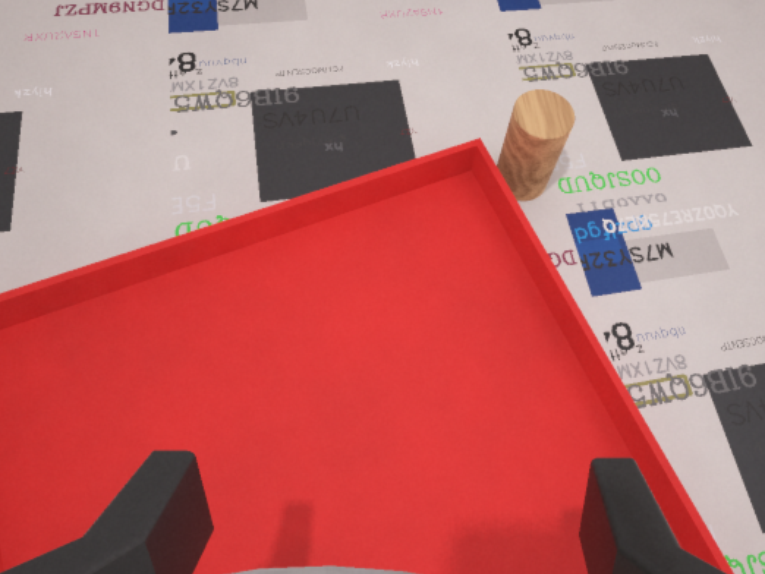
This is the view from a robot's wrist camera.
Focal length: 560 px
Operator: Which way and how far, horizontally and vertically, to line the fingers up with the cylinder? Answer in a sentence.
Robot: The planar move that aligns the end effector with the cylinder is 1.9in right and 1.5in up.
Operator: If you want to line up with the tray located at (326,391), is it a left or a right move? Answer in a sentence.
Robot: The side of the gripper that the tray is on is the left.
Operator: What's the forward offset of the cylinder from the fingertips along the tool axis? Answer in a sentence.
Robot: In the gripper's forward direction, the gap from the tips to the cylinder measures 6.9in.
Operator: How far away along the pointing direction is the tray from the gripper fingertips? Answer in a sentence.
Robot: The remaining forward travel before the fingers are even with the tray is 4.6in.
